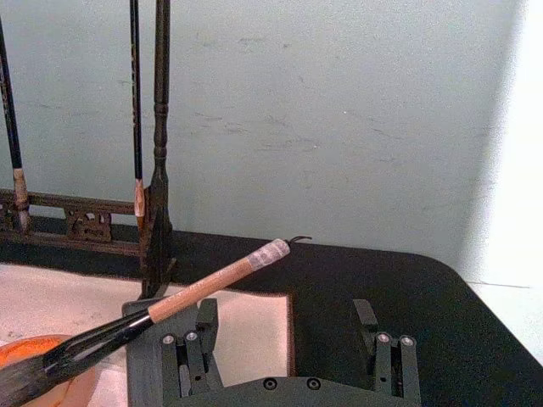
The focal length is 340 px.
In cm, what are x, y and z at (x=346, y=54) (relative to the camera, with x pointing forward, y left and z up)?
(44.3, -10.2, 19.9)

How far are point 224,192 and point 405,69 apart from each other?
0.310 meters

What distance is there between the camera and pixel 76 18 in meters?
0.443

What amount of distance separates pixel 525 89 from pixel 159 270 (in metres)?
0.525

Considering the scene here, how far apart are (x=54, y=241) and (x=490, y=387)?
441 millimetres

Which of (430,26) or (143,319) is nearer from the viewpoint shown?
(143,319)

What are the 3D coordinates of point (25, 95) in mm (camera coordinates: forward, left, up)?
(481, 355, 158)

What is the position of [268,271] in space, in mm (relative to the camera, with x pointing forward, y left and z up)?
(438, 2, -89)

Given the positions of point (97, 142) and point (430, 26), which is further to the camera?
point (97, 142)

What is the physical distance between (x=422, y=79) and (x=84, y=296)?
0.495 metres

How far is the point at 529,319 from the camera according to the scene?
0.571 meters

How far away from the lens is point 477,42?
43.1cm

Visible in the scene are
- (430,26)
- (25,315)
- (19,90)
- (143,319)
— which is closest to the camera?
(143,319)

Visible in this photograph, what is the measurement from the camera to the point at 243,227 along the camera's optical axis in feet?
1.758

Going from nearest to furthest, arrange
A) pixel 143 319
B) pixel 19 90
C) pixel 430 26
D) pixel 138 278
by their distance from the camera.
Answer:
pixel 143 319 → pixel 138 278 → pixel 430 26 → pixel 19 90

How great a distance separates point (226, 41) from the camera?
444 millimetres

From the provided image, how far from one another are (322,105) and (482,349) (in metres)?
0.343

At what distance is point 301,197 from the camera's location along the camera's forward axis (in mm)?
515

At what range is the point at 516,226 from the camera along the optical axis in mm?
514

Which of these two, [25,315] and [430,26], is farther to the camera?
[430,26]

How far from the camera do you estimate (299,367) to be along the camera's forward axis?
29.6 cm

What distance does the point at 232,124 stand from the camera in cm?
48.2

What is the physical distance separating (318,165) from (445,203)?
0.205m
